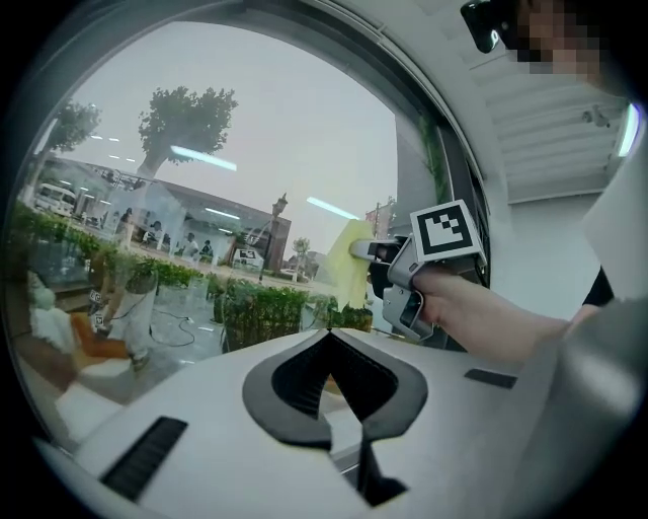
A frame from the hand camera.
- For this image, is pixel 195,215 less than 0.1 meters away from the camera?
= No.
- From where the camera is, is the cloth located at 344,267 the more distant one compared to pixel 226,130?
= No.
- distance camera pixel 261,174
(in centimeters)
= 42.2
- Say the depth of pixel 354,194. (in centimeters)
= 59.4
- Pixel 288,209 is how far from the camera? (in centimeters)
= 46.8
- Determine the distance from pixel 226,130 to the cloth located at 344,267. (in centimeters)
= 56.4
